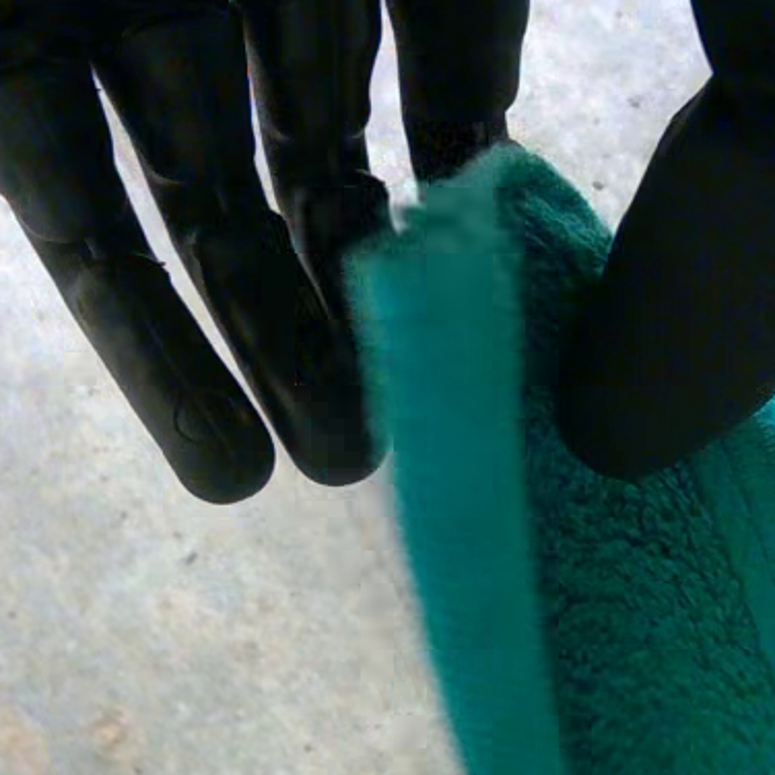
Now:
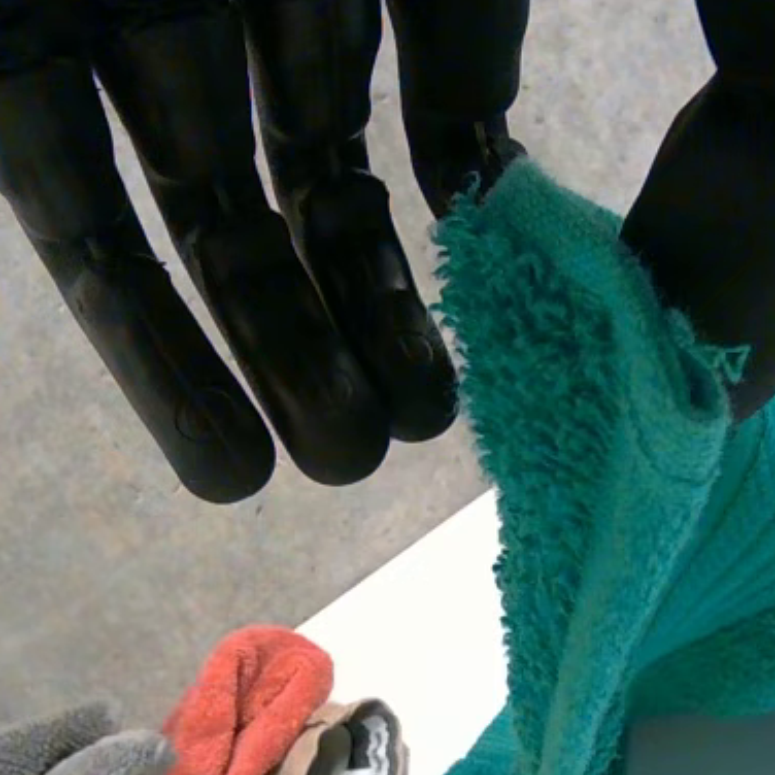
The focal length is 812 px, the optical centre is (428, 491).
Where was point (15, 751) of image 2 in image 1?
out of view
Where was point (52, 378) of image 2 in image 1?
out of view
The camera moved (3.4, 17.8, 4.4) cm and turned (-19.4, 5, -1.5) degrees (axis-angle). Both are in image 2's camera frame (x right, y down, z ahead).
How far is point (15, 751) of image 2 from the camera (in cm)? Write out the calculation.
Same point in image 1: out of view, so can't triangulate
Depth by eye ≈ 33.8 cm
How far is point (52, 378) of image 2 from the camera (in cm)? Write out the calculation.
Same point in image 1: out of view, so can't triangulate
Depth by eye ≈ 57.4 cm
